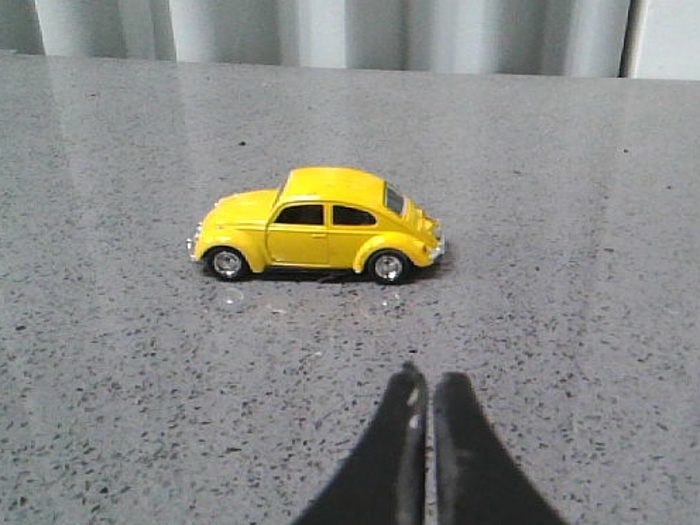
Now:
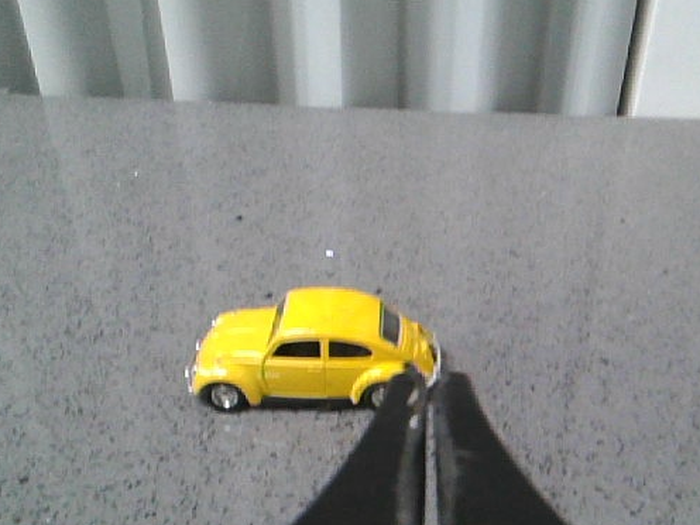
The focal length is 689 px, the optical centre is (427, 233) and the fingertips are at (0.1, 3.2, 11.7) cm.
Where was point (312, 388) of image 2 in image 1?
[315, 258]
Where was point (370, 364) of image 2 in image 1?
[374, 231]
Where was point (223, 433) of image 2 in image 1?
[225, 297]
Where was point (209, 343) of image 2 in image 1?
[211, 217]
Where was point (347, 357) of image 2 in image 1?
[351, 225]
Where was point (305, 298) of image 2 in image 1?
[308, 172]
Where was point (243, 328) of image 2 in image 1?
[246, 202]
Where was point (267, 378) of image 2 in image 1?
[270, 245]
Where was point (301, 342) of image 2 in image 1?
[305, 205]
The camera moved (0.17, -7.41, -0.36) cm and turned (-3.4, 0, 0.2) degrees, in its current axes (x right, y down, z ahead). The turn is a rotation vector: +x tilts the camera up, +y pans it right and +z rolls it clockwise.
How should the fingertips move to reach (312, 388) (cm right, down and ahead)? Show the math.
Match in image 1: (315, 258)
Lens distortion: small
Corrected for the turn = (315, 258) rotated by (3.4, 0, -0.2) degrees = (315, 217)
Disparity in y = 217 - 388 = -171 px
Pixels from centre = 217 - 233 = -16 px
Depth = (focal length * move down - pixels from centre * move ahead) / disparity = (689 * (-7.41) - (-16) * (-0.36)) / (-171) = (-5105.49 - 5.76) / (-171) = -5111.25 / (-171) = 29.9 cm
Right of the camera = (x - centre x) * depth / focal length = (312 - 427) * 29.9 / 689 = -5.0 cm
Down from the camera = (y - centre y) * depth / focal length = (388 - 233) * 29.9 / 689 = 6.7 cm
From the fingertips = (right, down, depth) - fingertips = (-5.0, 6.7, 29.9) - (0.1, 3.2, 11.7) = (-5.1, 3.5, 18.2) cm
Is that point where the fingertips would close? no
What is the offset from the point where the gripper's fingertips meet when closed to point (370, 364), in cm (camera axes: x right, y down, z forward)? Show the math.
Match in image 1: (374, 231)
Lens distortion: small
Corrected for the turn = (374, 231) rotated by (3.4, 0, -0.2) degrees = (374, 190)
Disparity in y = 190 - 364 = -174 px
Pixels from centre = 190 - 233 = -43 px
Depth = (focal length * move down - pixels from centre * move ahead) / disparity = (689 * (-7.41) - (-43) * (-0.36)) / (-174) = (-5105.49 - 15.48) / (-174) = -5120.97 / (-174) = 29.4 cm
Right of the camera = (x - centre x) * depth / focal length = (370 - 427) * 29.4 / 689 = -2.4 cm
Down from the camera = (y - centre y) * depth / focal length = (364 - 233) * 29.4 / 689 = 5.6 cm
From the fingertips = (right, down, depth) - fingertips = (-2.4, 5.6, 29.4) - (0.1, 3.2, 11.7) = (-2.5, 2.4, 17.7) cm
Is that point where the fingertips would close? no
